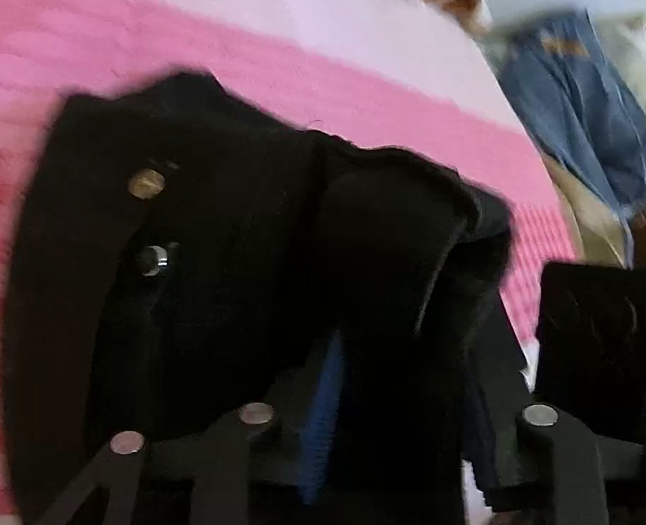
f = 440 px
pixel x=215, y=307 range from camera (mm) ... 128
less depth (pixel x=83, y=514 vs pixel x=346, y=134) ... pixel x=83, y=514
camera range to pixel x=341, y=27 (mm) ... 388
